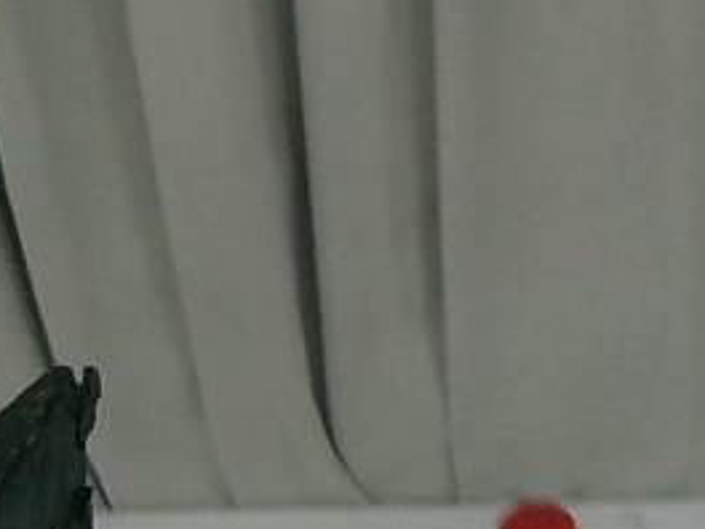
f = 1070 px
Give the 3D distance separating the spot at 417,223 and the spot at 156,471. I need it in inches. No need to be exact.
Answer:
10 in or so.
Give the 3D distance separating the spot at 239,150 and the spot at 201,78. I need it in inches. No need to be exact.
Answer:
2 in or so.
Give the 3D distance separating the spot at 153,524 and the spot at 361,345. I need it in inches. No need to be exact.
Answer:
8 in or so.
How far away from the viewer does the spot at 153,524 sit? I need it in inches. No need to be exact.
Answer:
The camera is 28 in from the spot at 153,524.
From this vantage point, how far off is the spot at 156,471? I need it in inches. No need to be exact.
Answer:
Roughly 28 in from the viewpoint.
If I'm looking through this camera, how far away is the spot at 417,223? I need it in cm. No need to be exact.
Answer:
Its depth is about 58 cm.
